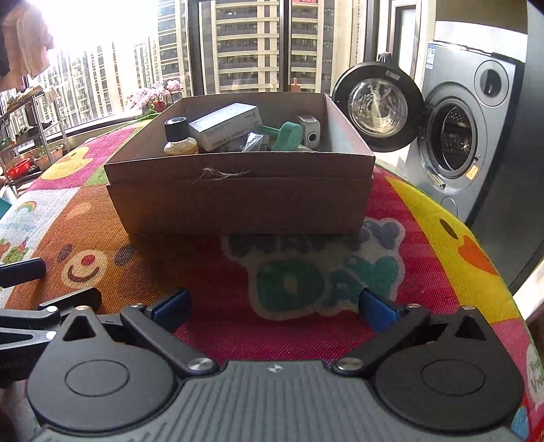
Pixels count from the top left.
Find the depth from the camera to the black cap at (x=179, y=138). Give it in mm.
177 millimetres
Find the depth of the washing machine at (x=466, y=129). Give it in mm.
822 millimetres
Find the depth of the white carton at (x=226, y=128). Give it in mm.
237 millimetres
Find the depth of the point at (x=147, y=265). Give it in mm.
168 millimetres
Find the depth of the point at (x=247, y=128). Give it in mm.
247 millimetres
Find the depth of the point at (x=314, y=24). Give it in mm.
1420 millimetres
